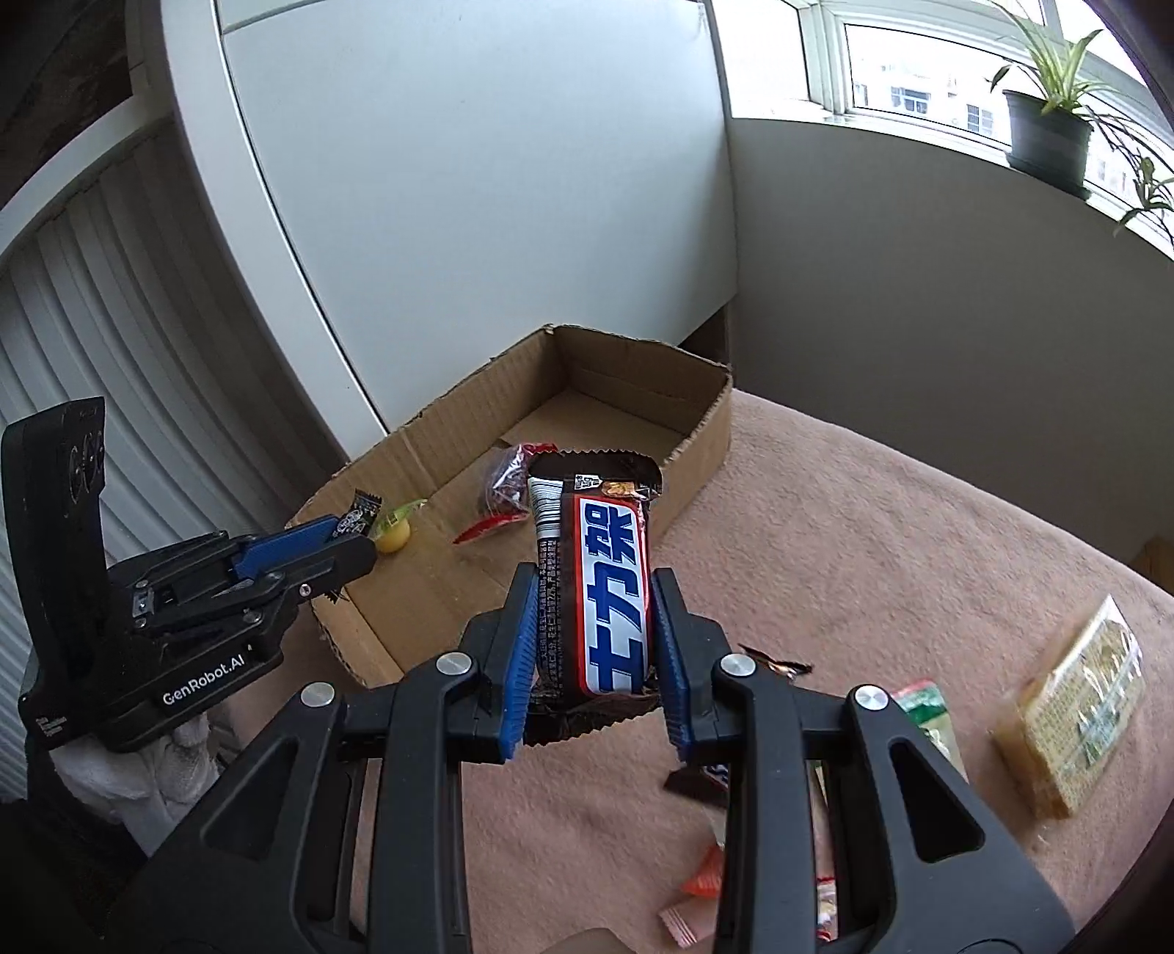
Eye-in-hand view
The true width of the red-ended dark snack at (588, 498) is three centimetres.
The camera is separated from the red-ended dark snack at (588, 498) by twelve centimetres.
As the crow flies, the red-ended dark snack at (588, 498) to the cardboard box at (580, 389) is twenty-six centimetres.
